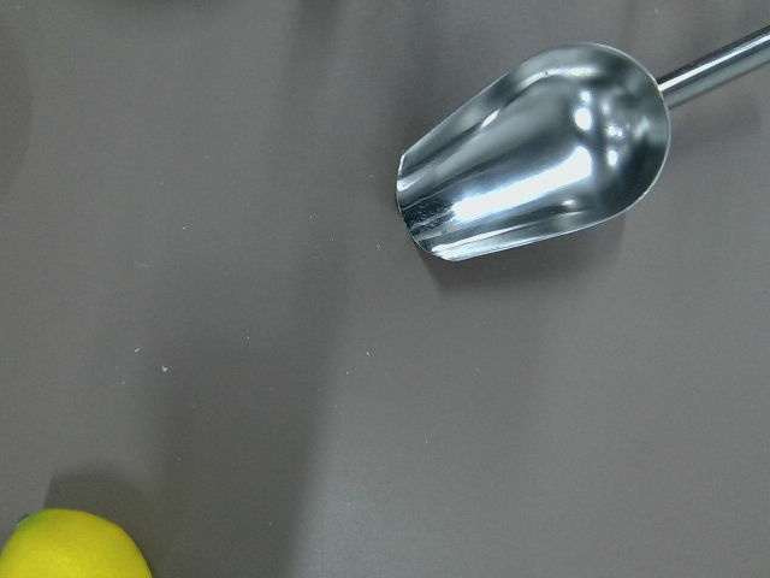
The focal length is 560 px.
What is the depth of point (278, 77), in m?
0.34
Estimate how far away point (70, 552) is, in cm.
28.2
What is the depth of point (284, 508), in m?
0.33
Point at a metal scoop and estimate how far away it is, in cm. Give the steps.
Location: (542, 143)
Opposite edges: (564, 47), (611, 217)
Size in the image = √((611 − 564)² + (217 − 47)²) = 176 px
Actual size ≈ 9.8 cm
Depth = focal length × actual size ÷ size in the image = 560 × 9.8 ÷ 176 = 31.2 cm
